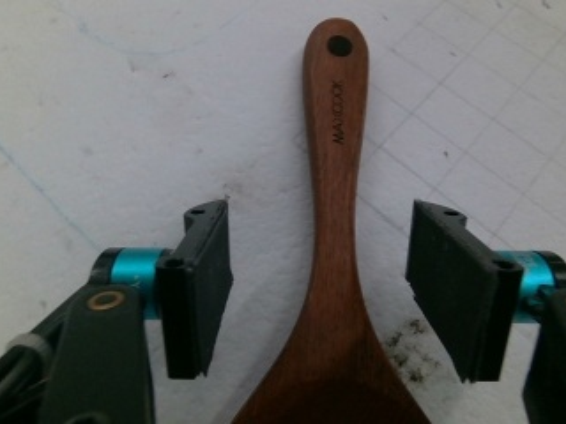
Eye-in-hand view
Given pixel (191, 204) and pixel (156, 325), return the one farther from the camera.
When pixel (191, 204) and pixel (156, 325) are compared by camera distance, the farther is pixel (191, 204).
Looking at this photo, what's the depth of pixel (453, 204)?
The distance from the camera to pixel (453, 204) is 12.9 cm.
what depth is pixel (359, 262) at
Pixel (359, 262) sits 12.1 cm from the camera.
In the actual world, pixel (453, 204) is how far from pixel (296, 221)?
The vector from pixel (453, 204) to pixel (296, 221) has a length of 5.4 cm.
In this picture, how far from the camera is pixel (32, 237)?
The estimated depth of pixel (32, 237) from the camera is 12.1 cm.
